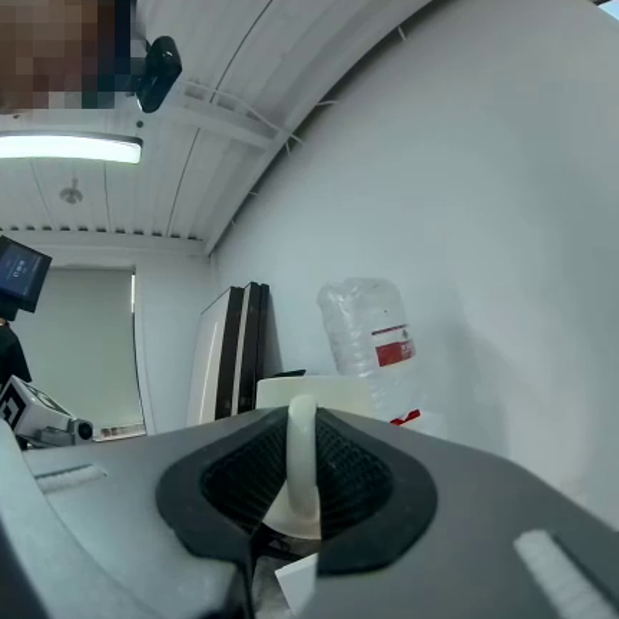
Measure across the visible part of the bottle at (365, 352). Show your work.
Physical size ≈ 23.8 cm
Endpoints: (336, 361), (412, 340)
Size in pixels = √((412 − 336)² + (361 − 340)²) = 79 px
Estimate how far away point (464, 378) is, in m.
0.694
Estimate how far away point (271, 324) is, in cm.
168.0
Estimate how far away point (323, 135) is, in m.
1.285
